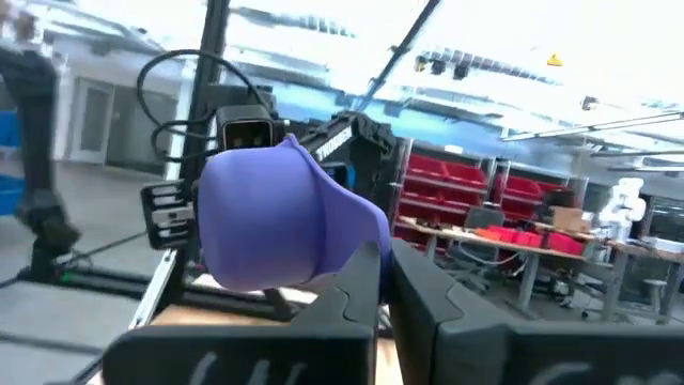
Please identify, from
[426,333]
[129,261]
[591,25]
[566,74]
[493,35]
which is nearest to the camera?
[426,333]

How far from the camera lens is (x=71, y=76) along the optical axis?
4800 mm

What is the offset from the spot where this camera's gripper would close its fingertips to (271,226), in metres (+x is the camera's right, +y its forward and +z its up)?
(-0.040, 0.034, 0.006)

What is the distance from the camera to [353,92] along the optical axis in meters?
4.844

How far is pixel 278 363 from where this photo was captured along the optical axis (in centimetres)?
3.6

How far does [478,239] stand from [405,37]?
6.188ft

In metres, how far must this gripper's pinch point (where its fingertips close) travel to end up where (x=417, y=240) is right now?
3.819

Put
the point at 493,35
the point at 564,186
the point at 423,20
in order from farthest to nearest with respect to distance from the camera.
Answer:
the point at 564,186, the point at 493,35, the point at 423,20

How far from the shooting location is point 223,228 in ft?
0.458

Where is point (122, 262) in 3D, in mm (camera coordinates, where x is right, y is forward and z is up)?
(-1864, 2895, -572)

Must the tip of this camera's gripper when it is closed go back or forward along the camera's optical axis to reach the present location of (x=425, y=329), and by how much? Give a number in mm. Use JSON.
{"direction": "back", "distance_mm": 46}

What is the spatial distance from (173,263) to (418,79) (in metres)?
4.583

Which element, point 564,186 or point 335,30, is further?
point 564,186

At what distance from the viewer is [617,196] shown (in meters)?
2.965

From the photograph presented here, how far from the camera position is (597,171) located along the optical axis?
4.807 metres

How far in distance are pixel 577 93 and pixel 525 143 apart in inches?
34.64

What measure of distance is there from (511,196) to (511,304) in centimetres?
142.3

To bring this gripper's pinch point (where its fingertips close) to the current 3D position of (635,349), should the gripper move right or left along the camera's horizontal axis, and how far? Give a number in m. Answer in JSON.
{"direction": "right", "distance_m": 0.019}

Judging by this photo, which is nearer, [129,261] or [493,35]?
[129,261]

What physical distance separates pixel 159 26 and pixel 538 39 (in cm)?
449.1

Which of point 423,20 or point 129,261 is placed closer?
point 423,20

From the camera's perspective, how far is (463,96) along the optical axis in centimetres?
481.3

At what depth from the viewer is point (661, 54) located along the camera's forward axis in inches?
137.07

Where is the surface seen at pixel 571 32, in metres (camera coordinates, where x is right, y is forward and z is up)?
(2.295, 3.441, 1.631)

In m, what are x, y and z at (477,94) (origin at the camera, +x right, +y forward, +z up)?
(1.851, 4.756, 1.382)

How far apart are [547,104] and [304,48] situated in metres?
3.316

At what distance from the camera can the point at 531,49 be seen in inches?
150.11
